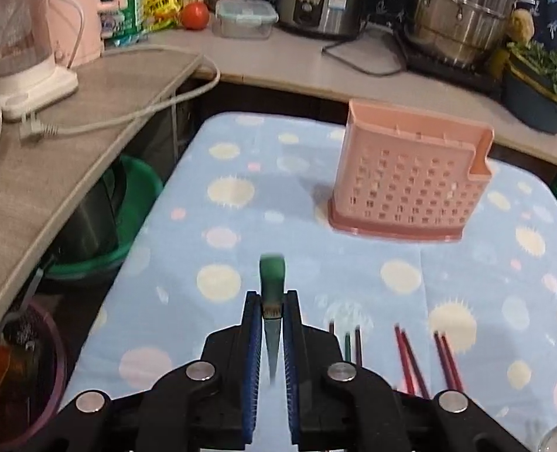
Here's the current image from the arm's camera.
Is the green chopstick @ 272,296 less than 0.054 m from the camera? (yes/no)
No

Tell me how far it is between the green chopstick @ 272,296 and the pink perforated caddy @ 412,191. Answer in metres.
0.306 m

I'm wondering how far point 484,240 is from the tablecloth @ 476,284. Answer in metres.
0.089 m

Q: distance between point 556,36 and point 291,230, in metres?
1.137 m

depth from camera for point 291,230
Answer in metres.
0.429 m

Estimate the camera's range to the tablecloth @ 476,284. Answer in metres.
0.390 m

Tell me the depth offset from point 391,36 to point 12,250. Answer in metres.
-0.735 m

